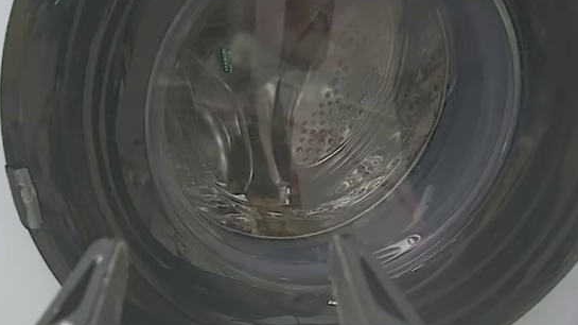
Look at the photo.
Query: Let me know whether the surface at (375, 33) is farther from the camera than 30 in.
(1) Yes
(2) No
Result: (2)
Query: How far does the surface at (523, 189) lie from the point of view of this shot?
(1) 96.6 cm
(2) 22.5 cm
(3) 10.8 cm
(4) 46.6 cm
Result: (4)
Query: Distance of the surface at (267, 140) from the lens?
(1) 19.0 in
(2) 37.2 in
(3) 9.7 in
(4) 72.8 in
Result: (1)
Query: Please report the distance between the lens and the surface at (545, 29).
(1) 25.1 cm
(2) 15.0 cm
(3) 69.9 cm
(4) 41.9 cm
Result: (4)
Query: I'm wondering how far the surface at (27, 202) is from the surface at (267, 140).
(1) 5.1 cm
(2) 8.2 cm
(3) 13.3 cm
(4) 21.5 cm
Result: (4)
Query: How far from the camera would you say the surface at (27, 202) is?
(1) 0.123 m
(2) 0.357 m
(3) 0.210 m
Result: (2)
